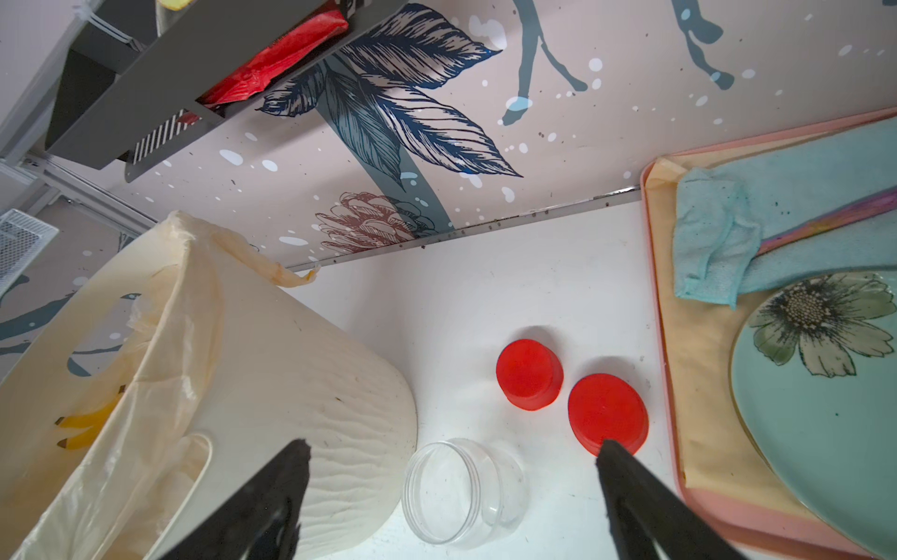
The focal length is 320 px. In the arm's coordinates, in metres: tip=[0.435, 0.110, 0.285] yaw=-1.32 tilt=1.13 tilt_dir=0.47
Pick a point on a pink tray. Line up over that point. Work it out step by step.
Pink tray: pixel (710, 509)
Going straight down, the gripper lands at: (574, 498)
Error right in the picture ≈ 0.104 m
Error up in the picture ≈ -0.008 m
Picture right, in the arm's axes = (cos(yaw), sin(yaw)) = (cos(-1.32), sin(-1.32)) = (0.248, -0.969)
Picture up, in the arm's axes = (-sin(yaw), cos(yaw)) = (0.969, 0.248)
Move = error right * picture right + error up * picture up = 0.104 * (0.248, -0.969) + (-0.008) * (0.969, 0.248) = (0.018, -0.103) m
Target = tip + move = (0.435, 0.110) + (0.018, -0.103) = (0.453, 0.007) m
Length of the move = sqrt(0.018^2 + (-0.103)^2) = 0.105 m
Already lined up (within 0.02 m)? 0.105 >= 0.02, so no
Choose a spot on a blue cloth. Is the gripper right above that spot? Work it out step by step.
Blue cloth: pixel (713, 233)
Going straight down, the gripper lands at: (574, 498)
Error right in the picture ≈ 0.191 m
Error up in the picture ≈ 0.214 m
Picture right, in the arm's axes = (cos(yaw), sin(yaw)) = (cos(-1.32), sin(-1.32)) = (0.248, -0.969)
Picture up, in the arm's axes = (-sin(yaw), cos(yaw)) = (0.969, 0.248)
Move = error right * picture right + error up * picture up = 0.191 * (0.248, -0.969) + 0.214 * (0.969, 0.248) = (0.255, -0.132) m
Target = tip + move = (0.435, 0.110) + (0.255, -0.132) = (0.690, -0.022) m
Length of the move = sqrt(0.255^2 + (-0.132)^2) = 0.287 m
Lined up (within 0.02 m)? 0.287 >= 0.02, so no
